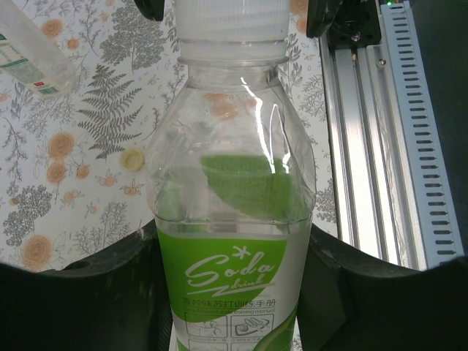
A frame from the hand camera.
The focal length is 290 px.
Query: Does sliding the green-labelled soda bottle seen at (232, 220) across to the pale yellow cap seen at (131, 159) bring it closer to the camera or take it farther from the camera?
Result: Farther
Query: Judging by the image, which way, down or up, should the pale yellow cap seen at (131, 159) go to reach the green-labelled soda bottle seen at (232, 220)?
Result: Down
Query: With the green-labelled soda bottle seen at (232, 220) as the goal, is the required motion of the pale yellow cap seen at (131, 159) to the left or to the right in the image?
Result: Right
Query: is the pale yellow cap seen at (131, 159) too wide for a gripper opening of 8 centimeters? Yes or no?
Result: No
